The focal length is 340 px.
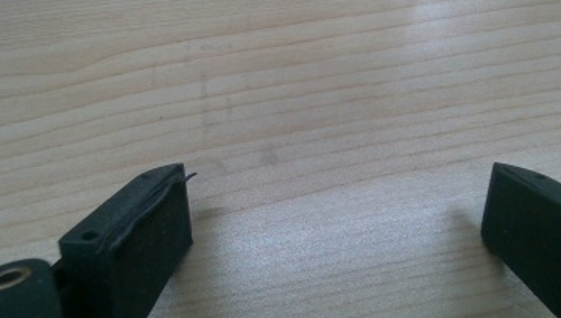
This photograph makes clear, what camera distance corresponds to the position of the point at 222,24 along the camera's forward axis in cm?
14.2

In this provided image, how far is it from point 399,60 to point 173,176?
9.6 centimetres

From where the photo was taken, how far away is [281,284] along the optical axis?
0.096 m

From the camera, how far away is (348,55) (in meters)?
0.131

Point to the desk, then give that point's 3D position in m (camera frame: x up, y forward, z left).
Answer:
[320,67], at (0.035, 0.129, -0.015)

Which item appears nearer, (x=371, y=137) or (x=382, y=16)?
(x=371, y=137)

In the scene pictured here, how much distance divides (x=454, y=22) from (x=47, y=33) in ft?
0.557

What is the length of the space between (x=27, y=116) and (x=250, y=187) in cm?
8.7

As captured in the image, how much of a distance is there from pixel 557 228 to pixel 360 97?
0.074m

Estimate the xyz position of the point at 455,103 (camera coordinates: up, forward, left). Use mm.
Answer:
(20, 119, -64)

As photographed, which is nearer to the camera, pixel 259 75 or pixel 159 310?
pixel 159 310

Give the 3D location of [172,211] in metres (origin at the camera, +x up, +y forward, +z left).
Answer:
(-0.012, 0.080, 0.025)

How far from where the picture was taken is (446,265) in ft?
0.312

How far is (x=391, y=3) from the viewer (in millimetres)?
143

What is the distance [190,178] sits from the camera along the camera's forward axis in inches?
4.40

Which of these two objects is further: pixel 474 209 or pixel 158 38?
pixel 158 38

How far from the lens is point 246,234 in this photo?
0.103 m

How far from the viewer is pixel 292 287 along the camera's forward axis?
0.095 meters
